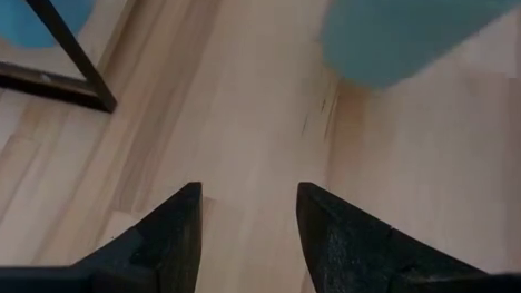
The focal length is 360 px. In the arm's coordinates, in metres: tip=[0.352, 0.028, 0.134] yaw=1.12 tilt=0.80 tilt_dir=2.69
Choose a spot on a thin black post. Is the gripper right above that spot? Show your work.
Thin black post: at (68, 45)
Where the gripper would land: (241, 264)
Offset right in the picture ~ -0.094 m
Offset up in the picture ~ 0.103 m
Picture right, in the arm's axes = (cos(yaw), sin(yaw)) = (cos(1.12), sin(1.12)) = (0.436, 0.900)
Picture up, in the arm's axes = (-sin(yaw), cos(yaw)) = (-0.900, 0.436)
Move = offset right * picture right + offset up * picture up = -0.094 * (0.436, 0.900) + 0.103 * (-0.900, 0.436) = (-0.134, -0.040) m
Goal = tip + move = (0.352, 0.028) + (-0.134, -0.040) = (0.218, -0.012) m
Distance to move = sqrt((-0.134)**2 + (-0.040)**2) = 0.140 m
Lined up (within 0.02 m)? 0.140 >= 0.02, so no
